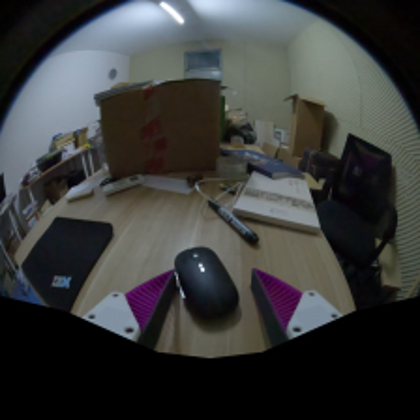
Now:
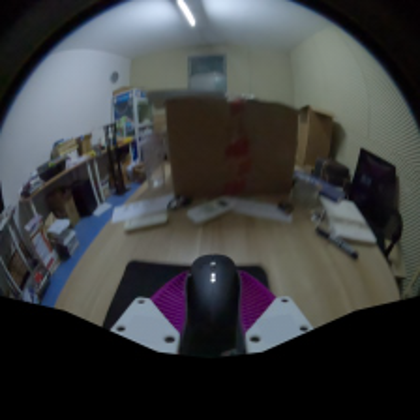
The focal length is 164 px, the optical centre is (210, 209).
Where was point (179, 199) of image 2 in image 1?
[110, 177]
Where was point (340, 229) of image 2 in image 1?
[244, 203]
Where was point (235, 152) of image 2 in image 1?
[149, 132]
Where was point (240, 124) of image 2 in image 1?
[152, 107]
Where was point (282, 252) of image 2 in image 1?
[147, 218]
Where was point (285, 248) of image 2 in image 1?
[154, 215]
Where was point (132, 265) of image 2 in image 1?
[56, 219]
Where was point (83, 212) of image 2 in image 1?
hidden
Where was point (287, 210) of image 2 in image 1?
[192, 184]
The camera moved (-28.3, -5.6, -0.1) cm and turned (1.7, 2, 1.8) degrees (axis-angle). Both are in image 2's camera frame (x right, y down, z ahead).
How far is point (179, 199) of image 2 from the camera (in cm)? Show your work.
In image 1: (110, 177)
Lens distortion: too large to triangulate
Depth by eye ≈ 49.6 cm
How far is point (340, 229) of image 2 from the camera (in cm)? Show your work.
In image 1: (244, 203)
Lens distortion: too large to triangulate
Depth by eye ≈ 32.2 cm
